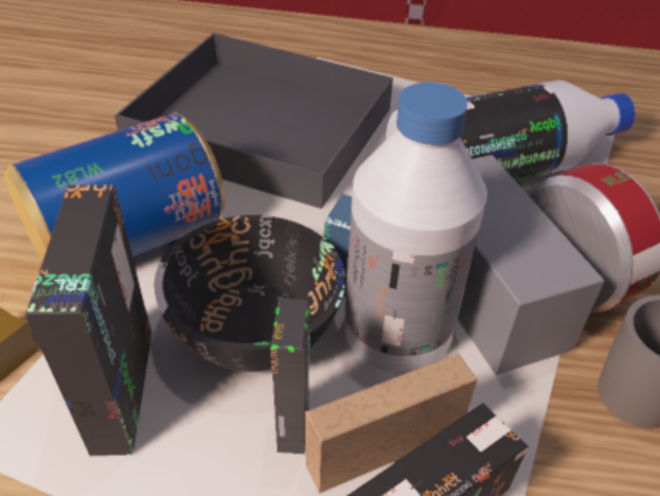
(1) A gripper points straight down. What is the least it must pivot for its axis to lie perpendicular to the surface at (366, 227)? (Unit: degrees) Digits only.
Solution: 90
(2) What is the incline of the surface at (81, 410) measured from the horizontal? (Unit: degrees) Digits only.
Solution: 90
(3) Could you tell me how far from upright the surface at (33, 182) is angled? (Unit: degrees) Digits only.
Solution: 76
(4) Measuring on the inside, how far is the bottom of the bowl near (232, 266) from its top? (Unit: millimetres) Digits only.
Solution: 39
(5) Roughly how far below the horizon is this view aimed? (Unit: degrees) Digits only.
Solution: 43
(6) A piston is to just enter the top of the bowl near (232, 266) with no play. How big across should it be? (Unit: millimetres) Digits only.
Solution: 94
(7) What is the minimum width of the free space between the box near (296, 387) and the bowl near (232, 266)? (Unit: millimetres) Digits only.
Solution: 5
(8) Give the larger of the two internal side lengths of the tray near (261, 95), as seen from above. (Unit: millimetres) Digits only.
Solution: 161
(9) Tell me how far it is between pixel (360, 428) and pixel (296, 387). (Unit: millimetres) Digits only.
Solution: 35
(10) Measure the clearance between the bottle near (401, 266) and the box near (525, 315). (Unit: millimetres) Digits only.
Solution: 5
